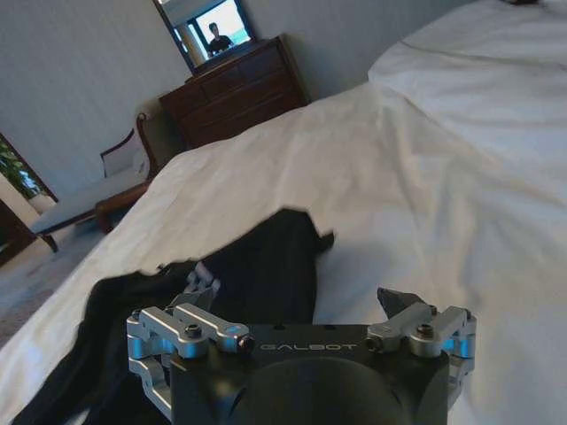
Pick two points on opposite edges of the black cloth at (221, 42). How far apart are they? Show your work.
Physical size ≈ 22.2 cm
Edge pixels: (208, 49), (230, 39)
Size in pixels = sqrt((230 - 208)^2 + (49 - 39)^2) = 24 px
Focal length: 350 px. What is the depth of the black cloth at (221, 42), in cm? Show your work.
Depth = focal length * physical size / size in pixels = 350 * 22.2 / 24 = 323.8 cm
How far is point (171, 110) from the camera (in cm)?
302.9
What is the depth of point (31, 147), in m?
3.922
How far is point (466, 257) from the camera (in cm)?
41.1
